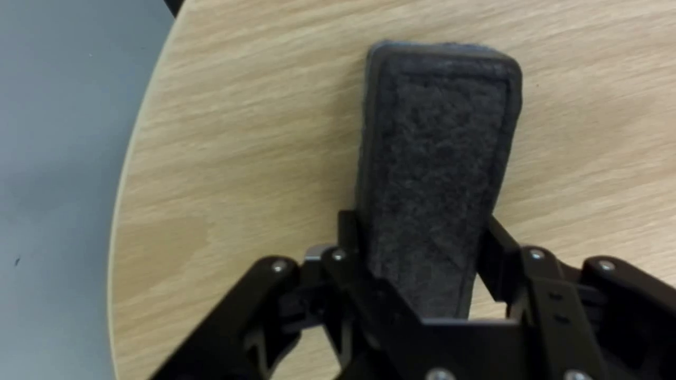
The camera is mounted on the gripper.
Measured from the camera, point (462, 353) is 9cm away.
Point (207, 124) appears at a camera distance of 15cm.
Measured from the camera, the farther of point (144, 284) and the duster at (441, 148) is point (144, 284).
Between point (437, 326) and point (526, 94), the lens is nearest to point (437, 326).
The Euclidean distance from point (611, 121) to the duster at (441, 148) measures 8cm.
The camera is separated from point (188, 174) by 16cm.
